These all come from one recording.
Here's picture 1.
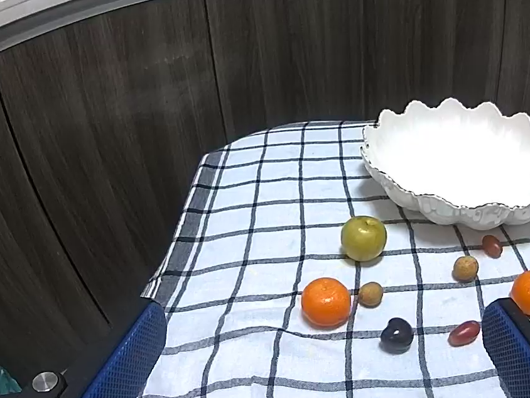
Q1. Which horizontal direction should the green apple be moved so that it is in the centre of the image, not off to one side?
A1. left

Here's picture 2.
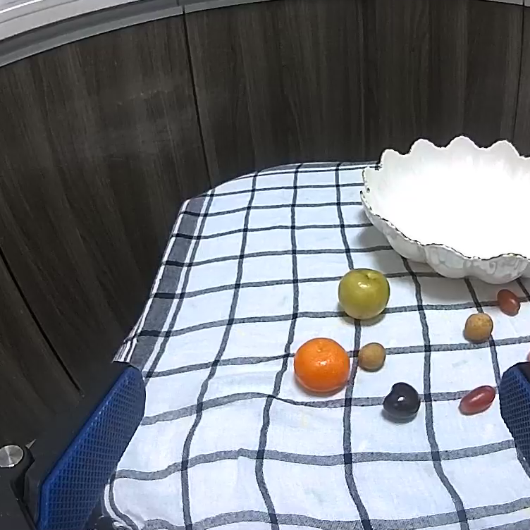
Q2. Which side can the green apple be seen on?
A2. right

